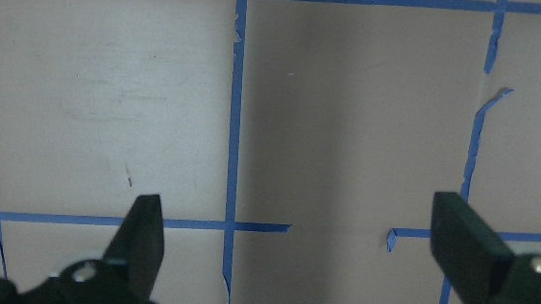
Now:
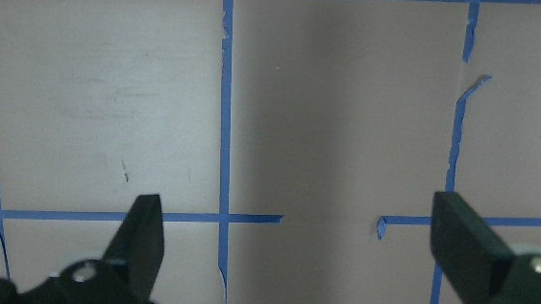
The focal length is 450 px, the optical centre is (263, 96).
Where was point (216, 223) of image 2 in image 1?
[222, 231]
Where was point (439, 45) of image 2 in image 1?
[460, 55]
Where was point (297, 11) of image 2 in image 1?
[313, 16]
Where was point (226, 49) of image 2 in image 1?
[237, 53]
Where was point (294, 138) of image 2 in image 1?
[305, 147]
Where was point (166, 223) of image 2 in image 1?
[169, 229]
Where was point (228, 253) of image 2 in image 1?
[232, 262]
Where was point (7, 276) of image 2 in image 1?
[5, 277]
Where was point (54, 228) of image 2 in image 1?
[54, 232]
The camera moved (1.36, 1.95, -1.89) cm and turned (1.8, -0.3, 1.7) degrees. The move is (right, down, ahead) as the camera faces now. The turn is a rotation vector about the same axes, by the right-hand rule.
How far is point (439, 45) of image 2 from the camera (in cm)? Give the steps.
Match in image 1: (460, 55)
Lens distortion: small
Corrected for the turn = (460, 55) rotated by (-1.8, 0.3, -1.7) degrees = (461, 63)
Parallax in x = 461 - 439 = 22 px
Pixels from centre = 461 - 263 = 198 px
Depth = (focal length * move right - pixels from centre * move ahead) / parallax = (450 * 1.36 - 198 * (-1.89)) / 22 = (612 - (-374.22)) / 22 = 986.22 / 22 = 44.8 cm
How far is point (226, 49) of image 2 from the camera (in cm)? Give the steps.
Match in image 1: (237, 53)
Lens distortion: small
Corrected for the turn = (237, 53) rotated by (-1.8, 0.3, -1.7) degrees = (238, 68)
Parallax in y = 68 - 49 = 19 px
Pixels from centre = 68 - 96 = -28 px
Depth = (focal length * move down - pixels from centre * move ahead) / parallax = (450 * 1.95 - (-28) * (-1.89)) / 19 = (877.5 - 52.92) / 19 = 824.58 / 19 = 43.4 cm
